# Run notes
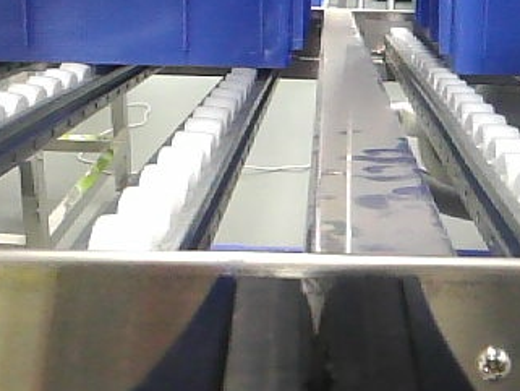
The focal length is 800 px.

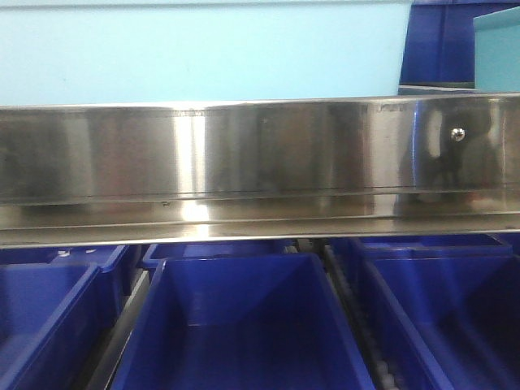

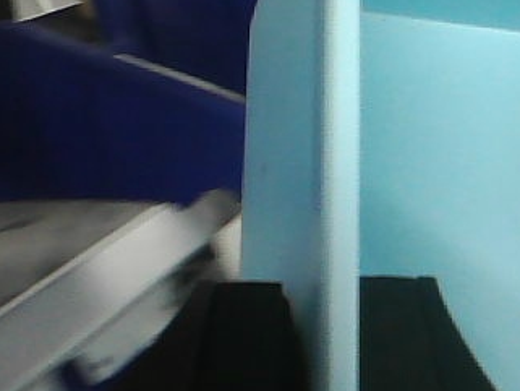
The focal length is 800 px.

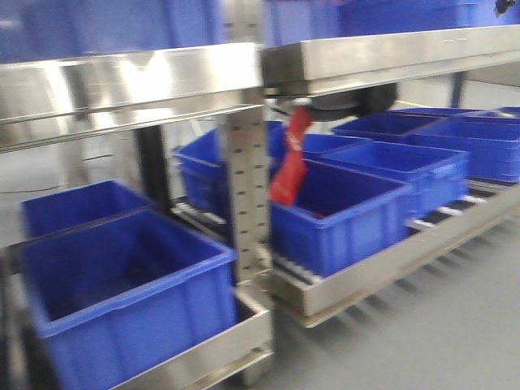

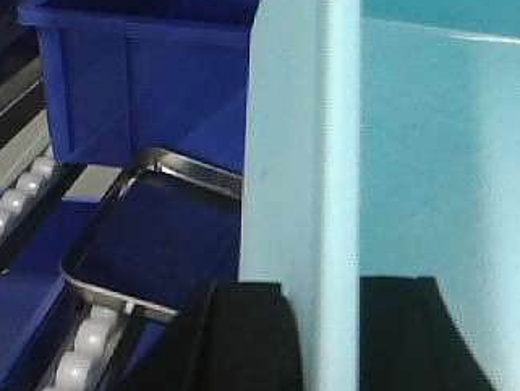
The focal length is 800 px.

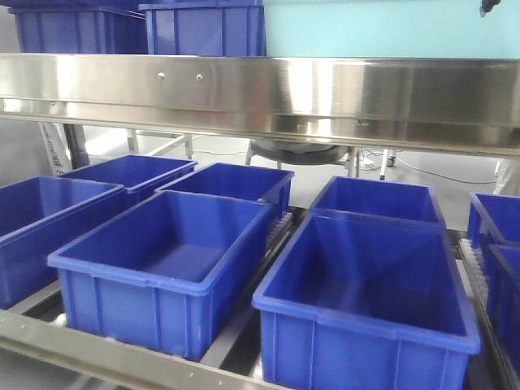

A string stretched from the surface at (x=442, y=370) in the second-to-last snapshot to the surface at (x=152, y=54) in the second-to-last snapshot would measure 70.9 cm.
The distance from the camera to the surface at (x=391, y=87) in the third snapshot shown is 21.0 cm.
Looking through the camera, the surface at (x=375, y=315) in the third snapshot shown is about 10.0 cm away.
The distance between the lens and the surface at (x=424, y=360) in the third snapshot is 9.3 cm.
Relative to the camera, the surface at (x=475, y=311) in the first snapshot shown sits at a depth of 20.6 cm.
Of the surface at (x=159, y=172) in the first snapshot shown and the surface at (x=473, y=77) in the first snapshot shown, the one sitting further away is the surface at (x=473, y=77) in the first snapshot shown.
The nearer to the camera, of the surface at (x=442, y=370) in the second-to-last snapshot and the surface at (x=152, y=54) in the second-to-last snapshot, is the surface at (x=442, y=370) in the second-to-last snapshot.
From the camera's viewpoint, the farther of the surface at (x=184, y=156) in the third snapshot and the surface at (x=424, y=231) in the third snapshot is the surface at (x=184, y=156) in the third snapshot.
